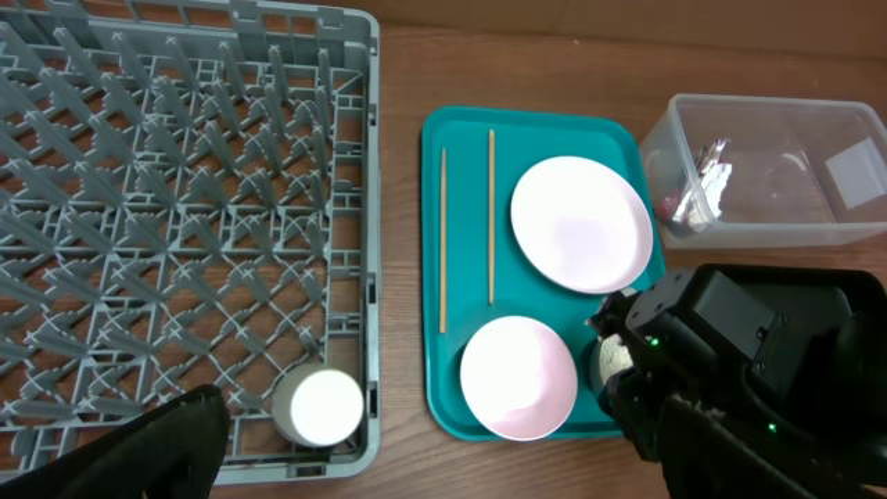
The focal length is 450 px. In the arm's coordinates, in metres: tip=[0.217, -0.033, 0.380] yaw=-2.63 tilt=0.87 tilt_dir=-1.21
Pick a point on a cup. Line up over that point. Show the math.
Cup: pixel (319, 395)
Spot straight below the gripper: (376, 432)
Gap right in the picture ≈ -0.045 m
Gap up in the picture ≈ 0.025 m
Picture right, in the arm's axes = (cos(yaw), sin(yaw)) = (cos(-2.63), sin(-2.63)) = (-0.872, -0.490)
Picture up, in the arm's axes = (-sin(yaw), cos(yaw)) = (0.490, -0.872)
Move = gap right × picture right + gap up × picture up = -0.045 × (-0.872, -0.490) + 0.025 × (0.490, -0.872) = (0.051, 0.000) m
Goal = tip + move = (0.217, -0.033) + (0.051, 0.000) = (0.268, -0.033) m
Length of the move = √(0.051² + 0.000²) = 0.051 m
Lined up before moving (within 0.02 m)? 0.051 ≥ 0.02, so no
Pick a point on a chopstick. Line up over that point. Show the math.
Chopstick: pixel (441, 311)
Spot straight below the gripper: (376, 432)
Gap right in the picture ≈ 0.068 m
Gap up in the picture ≈ 0.127 m
Picture right, in the arm's axes = (cos(yaw), sin(yaw)) = (cos(-2.63), sin(-2.63)) = (-0.872, -0.490)
Picture up, in the arm's axes = (-sin(yaw), cos(yaw)) = (0.490, -0.872)
Move = gap right × picture right + gap up × picture up = 0.068 × (-0.872, -0.490) + 0.127 × (0.490, -0.872) = (0.003, -0.144) m
Goal = tip + move = (0.217, -0.033) + (0.003, -0.144) = (0.220, -0.177) m
Length of the move = √(0.003² + (-0.144)²) = 0.144 m
Lined up before moving (within 0.02 m)? 0.144 ≥ 0.02, so no
